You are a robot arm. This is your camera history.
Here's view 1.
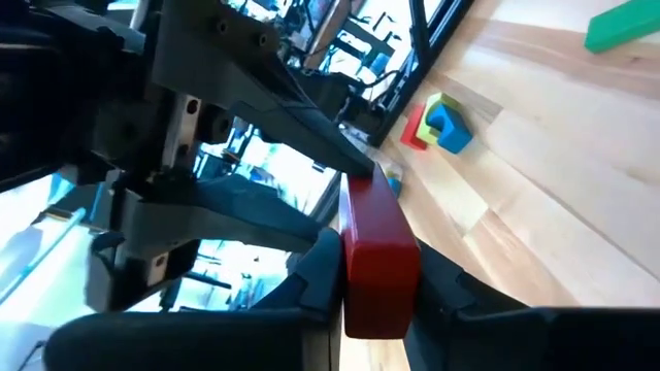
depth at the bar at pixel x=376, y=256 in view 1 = 7.2 cm
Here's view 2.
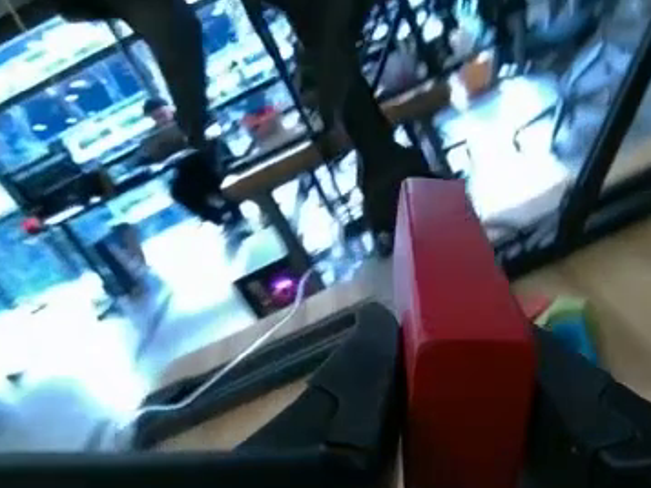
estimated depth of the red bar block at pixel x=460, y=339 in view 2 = 7.1 cm
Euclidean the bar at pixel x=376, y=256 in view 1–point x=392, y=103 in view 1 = 54.8 cm
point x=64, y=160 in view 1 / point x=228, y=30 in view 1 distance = 8.2 cm
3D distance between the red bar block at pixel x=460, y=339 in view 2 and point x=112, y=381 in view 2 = 355.5 cm
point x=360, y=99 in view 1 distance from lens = 58.0 cm
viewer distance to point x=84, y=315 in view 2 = 427.4 cm
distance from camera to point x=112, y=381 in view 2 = 334.7 cm
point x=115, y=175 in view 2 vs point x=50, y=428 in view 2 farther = point x=115, y=175 in view 2
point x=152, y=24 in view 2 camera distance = 21.8 cm
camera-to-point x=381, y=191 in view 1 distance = 10.4 cm
